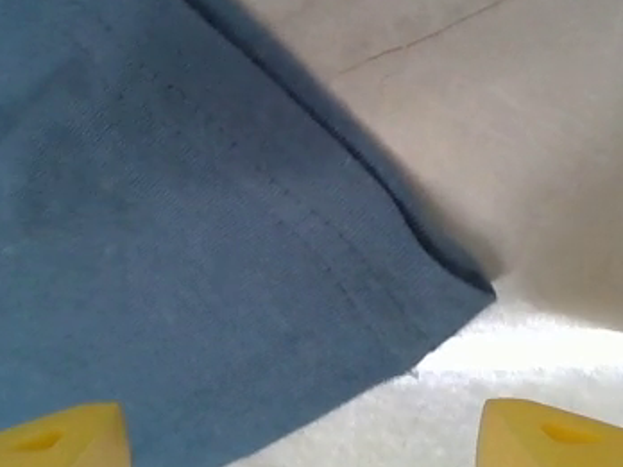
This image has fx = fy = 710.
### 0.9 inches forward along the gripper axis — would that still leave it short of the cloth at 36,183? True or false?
True

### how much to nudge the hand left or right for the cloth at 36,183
It comes to 0.051 metres to the left.

